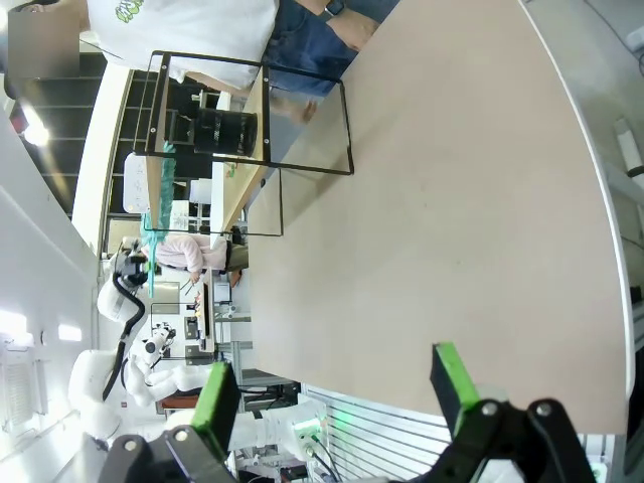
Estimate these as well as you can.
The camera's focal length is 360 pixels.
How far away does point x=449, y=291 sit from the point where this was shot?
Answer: 15.7 inches
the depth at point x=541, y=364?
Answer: 10.9 inches
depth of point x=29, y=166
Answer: 100.5 inches
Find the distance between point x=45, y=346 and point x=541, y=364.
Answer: 164.1 inches
